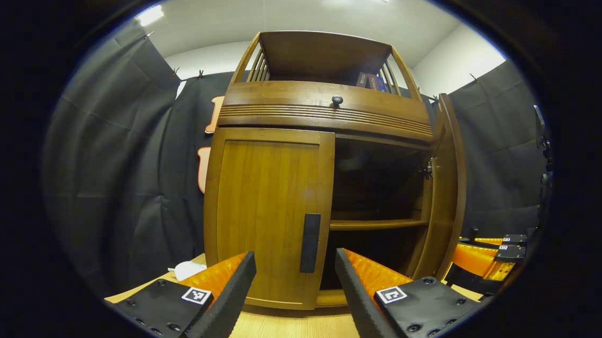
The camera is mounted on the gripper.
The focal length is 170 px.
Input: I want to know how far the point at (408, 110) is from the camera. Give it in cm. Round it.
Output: 38
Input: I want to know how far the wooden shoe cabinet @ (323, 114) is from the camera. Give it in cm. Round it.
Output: 38
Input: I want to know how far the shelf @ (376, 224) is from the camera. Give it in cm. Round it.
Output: 35
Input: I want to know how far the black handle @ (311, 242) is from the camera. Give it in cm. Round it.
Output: 31
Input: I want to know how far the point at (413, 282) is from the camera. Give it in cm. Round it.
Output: 6
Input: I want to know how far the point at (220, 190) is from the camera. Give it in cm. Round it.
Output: 36
